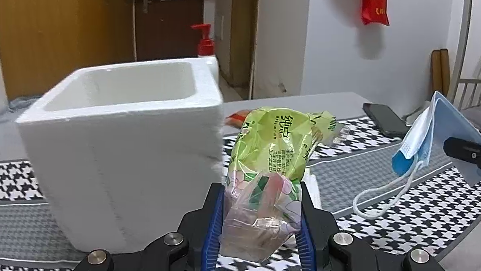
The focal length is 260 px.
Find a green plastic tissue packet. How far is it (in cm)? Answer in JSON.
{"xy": [272, 149], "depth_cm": 11.4}
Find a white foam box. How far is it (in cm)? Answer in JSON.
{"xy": [122, 144], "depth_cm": 17.6}
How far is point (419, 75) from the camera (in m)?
1.92
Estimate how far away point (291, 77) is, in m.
1.67
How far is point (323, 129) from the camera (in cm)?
12.2
